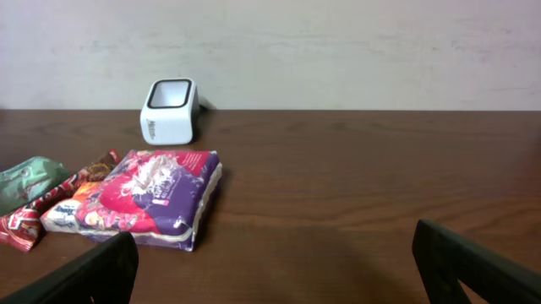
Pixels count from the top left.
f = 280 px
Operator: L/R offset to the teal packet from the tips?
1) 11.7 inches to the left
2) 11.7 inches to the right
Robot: 1
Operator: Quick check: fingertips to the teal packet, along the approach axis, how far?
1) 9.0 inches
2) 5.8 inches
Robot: 1
